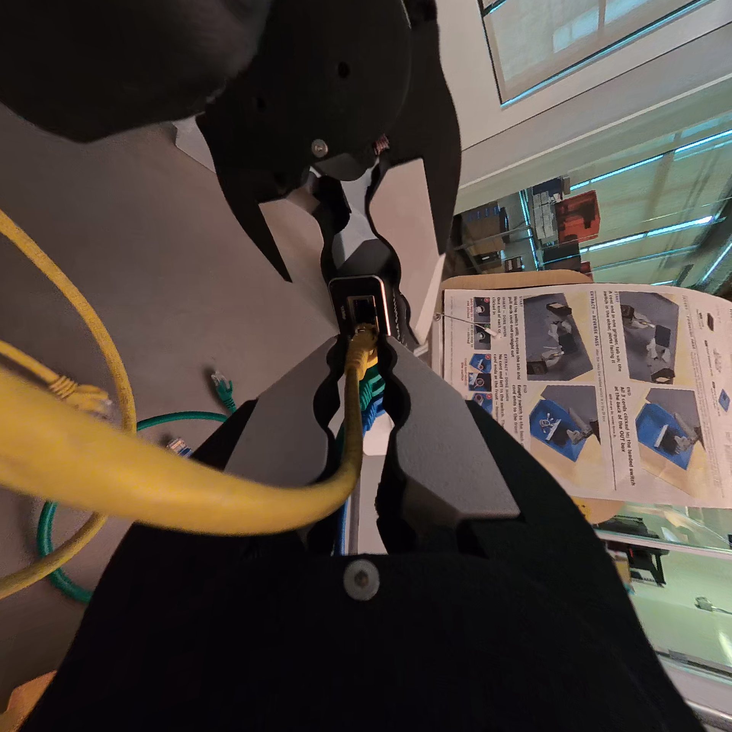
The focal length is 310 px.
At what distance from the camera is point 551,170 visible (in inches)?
114.87

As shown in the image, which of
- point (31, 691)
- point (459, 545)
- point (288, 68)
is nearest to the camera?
point (459, 545)

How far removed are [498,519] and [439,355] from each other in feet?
1.288

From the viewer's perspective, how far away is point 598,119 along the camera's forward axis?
8.078 feet

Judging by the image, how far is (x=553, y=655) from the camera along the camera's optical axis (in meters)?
0.043

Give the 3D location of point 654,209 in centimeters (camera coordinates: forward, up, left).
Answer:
(394.3, 200.5, -369.8)

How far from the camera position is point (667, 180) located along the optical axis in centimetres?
351.3

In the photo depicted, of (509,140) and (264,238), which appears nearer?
(264,238)

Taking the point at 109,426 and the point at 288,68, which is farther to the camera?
the point at 288,68

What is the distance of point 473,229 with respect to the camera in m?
3.549

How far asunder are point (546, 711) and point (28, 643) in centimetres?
31.0

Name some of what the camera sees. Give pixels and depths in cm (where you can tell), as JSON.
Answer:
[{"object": "yellow cord", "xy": [158, 487]}, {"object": "switch", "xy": [358, 305], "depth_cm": 14.8}, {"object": "printed instruction sheet", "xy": [574, 396], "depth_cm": 40.3}]

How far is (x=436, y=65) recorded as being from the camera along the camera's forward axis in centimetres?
9.5

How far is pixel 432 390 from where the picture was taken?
0.101 metres

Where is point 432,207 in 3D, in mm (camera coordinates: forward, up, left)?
(124, 64, -27)

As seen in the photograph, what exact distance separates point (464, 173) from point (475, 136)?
1.057ft

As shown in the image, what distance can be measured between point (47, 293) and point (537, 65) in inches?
142.94

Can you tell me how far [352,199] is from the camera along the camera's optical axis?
0.511 metres
